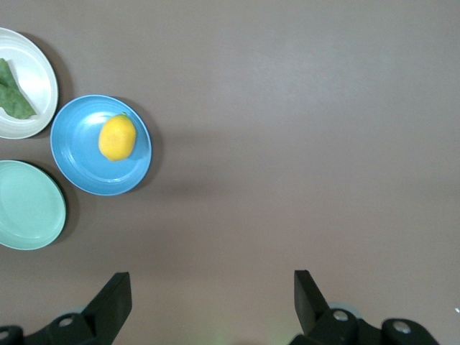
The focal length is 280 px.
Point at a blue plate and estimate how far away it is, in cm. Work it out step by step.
Pixel: (79, 122)
Endpoints: (63, 107), (138, 182)
Apparent span = sqrt((138 - 63)**2 + (182 - 107)**2) = 106 px
True span ~ 20.0 cm
Distance from the camera = focal length * true span / apparent span = 280 * 20.0 / 106 = 52.8 cm
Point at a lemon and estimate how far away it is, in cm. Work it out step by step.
Pixel: (117, 136)
Endpoints: (117, 115), (117, 160)
Apparent span = 160 - 115 = 45 px
True span ~ 8.3 cm
Distance from the camera = focal length * true span / apparent span = 280 * 8.3 / 45 = 51.6 cm
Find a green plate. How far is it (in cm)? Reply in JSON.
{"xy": [32, 204], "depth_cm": 58.9}
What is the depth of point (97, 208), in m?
0.602
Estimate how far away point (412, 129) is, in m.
0.537
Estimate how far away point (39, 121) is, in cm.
55.0
